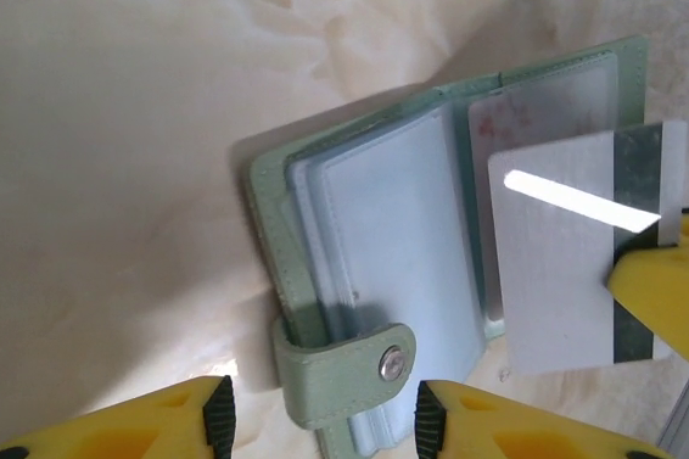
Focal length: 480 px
[request] If x-coordinates increased from the right edge toward the left edge, would the single card at pixel [561, 259] have a lower x-coordinate than the closing strap at pixel [348, 371]?
[reply] yes
[request] Which sideways nudge to the single card at pixel [561, 259] is the risky one with the closing strap at pixel [348, 371] nearby, left or right from the camera's view?
[reply] left
